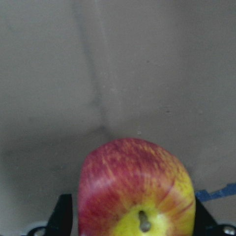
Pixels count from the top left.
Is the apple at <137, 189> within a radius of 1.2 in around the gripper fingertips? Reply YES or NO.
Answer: NO
